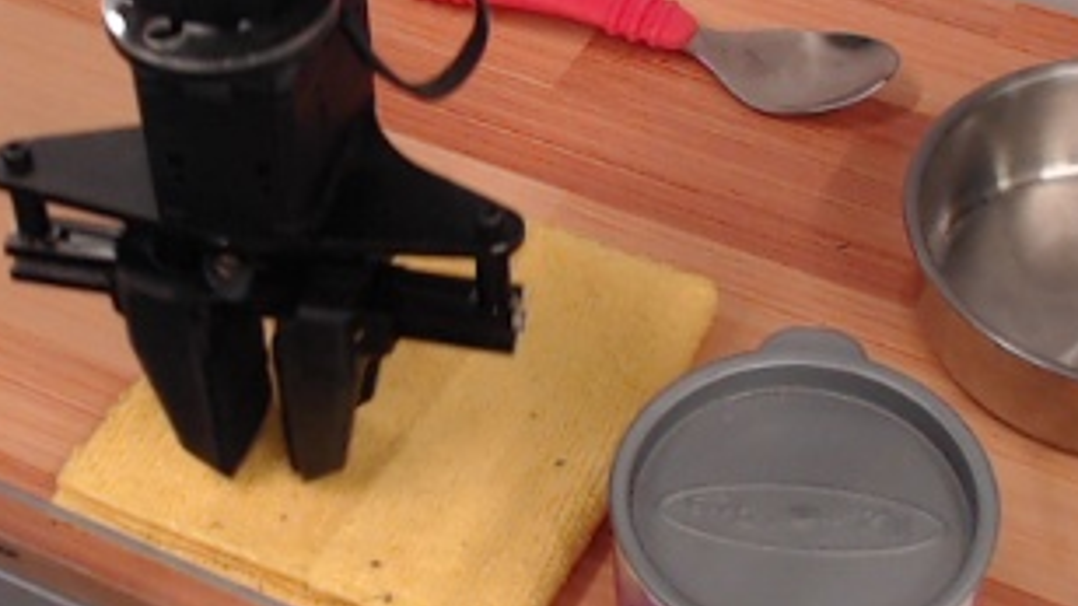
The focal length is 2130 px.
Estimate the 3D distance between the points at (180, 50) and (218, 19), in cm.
0.8
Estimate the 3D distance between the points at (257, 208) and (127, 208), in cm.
2.7
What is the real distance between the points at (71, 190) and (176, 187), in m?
0.024
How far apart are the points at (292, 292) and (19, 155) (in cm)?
5.7
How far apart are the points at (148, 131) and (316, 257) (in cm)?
4.7
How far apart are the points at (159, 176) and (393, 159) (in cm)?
4.5
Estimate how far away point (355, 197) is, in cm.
39.3
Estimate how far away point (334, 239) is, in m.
0.385
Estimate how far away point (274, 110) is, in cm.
36.6
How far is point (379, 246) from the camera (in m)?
0.385
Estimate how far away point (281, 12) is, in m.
0.358
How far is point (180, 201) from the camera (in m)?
0.386
